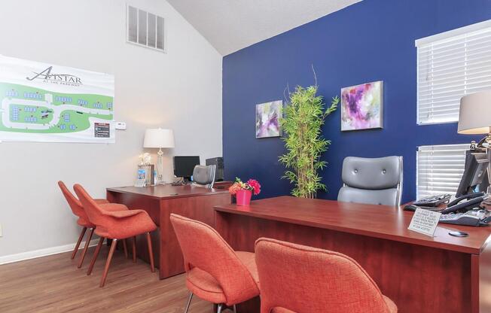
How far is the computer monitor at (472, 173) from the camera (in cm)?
180.1
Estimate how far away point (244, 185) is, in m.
2.033
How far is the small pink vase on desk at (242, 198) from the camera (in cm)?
198.6
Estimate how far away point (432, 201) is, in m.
1.922
